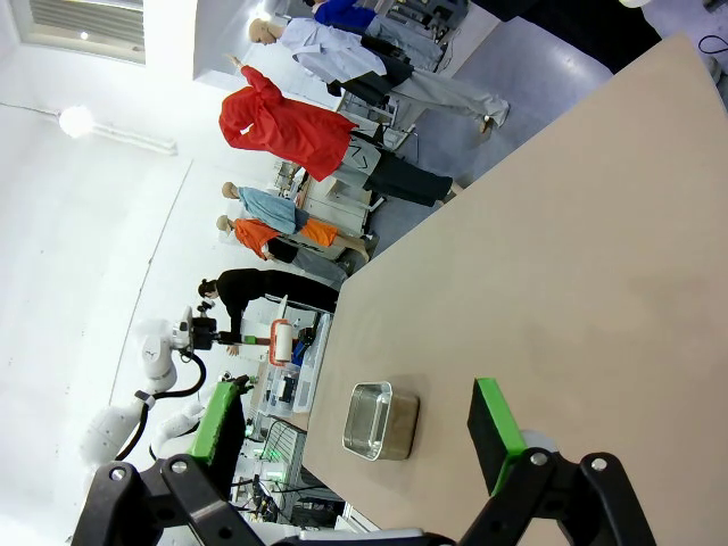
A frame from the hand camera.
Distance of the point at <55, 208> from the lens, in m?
3.089 metres
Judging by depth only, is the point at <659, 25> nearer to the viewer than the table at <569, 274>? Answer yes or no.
No
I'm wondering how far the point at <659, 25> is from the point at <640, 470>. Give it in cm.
171.9 centimetres
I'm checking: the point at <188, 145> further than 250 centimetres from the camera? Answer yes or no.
Yes
